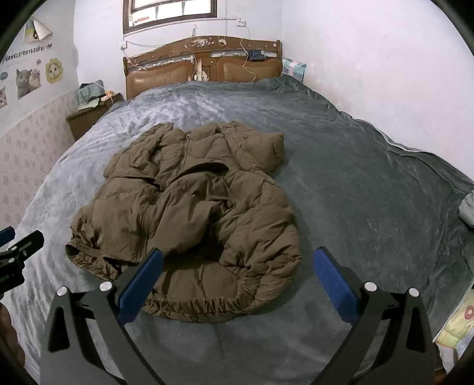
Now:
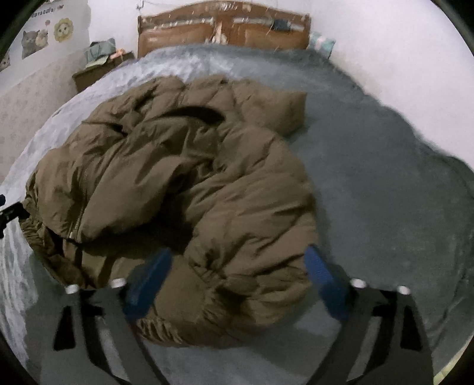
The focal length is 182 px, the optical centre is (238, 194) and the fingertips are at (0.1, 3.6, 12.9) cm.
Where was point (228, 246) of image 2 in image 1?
[248, 248]
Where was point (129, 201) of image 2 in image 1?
[186, 232]
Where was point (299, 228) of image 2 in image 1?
[286, 233]
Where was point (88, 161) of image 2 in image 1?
[145, 209]
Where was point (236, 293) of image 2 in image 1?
[257, 273]
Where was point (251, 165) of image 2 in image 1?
[252, 201]
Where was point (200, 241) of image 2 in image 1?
[231, 249]
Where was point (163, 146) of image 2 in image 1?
[194, 195]
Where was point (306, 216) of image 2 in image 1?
[290, 226]
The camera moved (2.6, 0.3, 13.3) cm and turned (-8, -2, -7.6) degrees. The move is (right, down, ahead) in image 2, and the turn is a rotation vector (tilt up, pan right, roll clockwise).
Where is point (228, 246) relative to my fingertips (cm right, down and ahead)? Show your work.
Same point in image 1: (248, 248)
Lens distortion: small
Without the rotation = (248, 248) rotated by (8, 2, 7.6) degrees = (249, 223)
Disparity in y = 223 − 246 = -23 px
Pixels from centre = 223 − 194 = 29 px
Depth = (focal length × move down − pixels from centre × move ahead) / disparity = (182 × 0.3 − 29 × 13.3) / (-23) = (54.6 − 385.7) / (-23) = -331.1 / (-23) = 14.4 cm
Right of the camera = (x − centre x) × depth / focal length = (228 − 238) × 14.4 / 182 = -0.8 cm
Down from the camera = (y − centre y) × depth / focal length = (246 − 194) × 14.4 / 182 = 4.1 cm
From the fingertips = (right, down, depth) − fingertips = (-0.8, 4.1, 14.4) − (0.1, 3.6, 12.9) = (-0.9, 0.5, 1.5) cm
If I closed now, would that point be between the fingertips? maybe
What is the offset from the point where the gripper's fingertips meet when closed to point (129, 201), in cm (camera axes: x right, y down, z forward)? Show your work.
Same point in image 1: (186, 232)
Lens distortion: too large to triangulate
Depth ≈ 15.2 cm
Right of the camera ≈ -10.4 cm
Down from the camera ≈ 0.7 cm
From the fingertips = (right, down, depth) − fingertips = (-10.4, 0.7, 15.2) − (0.1, 3.6, 12.9) = (-10.5, -2.9, 2.3) cm
If I closed now, would that point be between the fingertips? no
